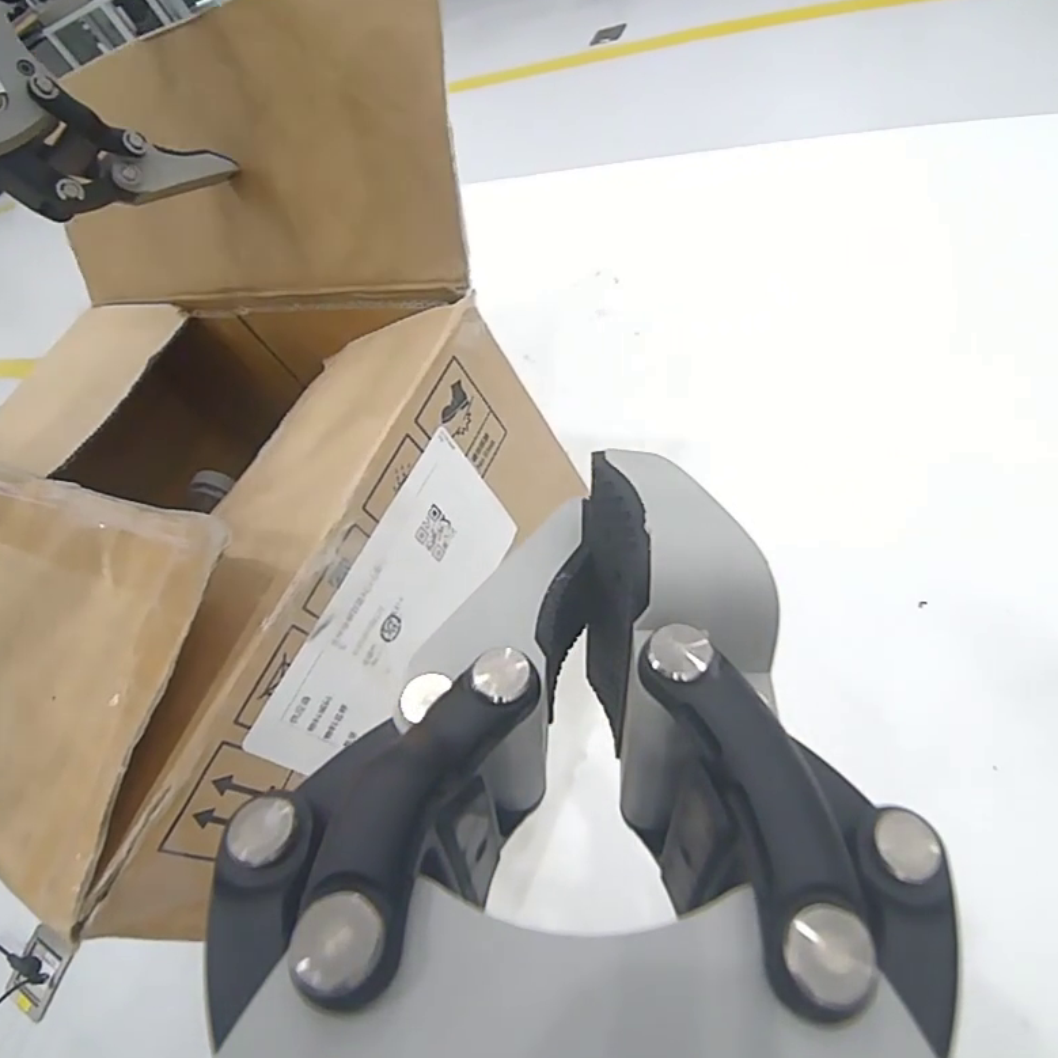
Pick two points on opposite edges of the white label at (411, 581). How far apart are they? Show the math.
True span: about 13.9 cm
Opposite edges: (288, 768), (481, 477)
Span in pixels = sqrt((481 - 288)^2 + (768 - 477)^2) = 349 px
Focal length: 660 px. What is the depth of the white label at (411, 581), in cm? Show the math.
Distance = focal length * true span / span in pixels = 660 * 13.9 / 349 = 26.3 cm
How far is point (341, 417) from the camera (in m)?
0.26
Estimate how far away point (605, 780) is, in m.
0.30
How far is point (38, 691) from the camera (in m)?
0.21
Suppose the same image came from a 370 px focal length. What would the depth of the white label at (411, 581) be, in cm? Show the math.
Distance = focal length * true span / span in pixels = 370 * 13.9 / 349 = 14.7 cm
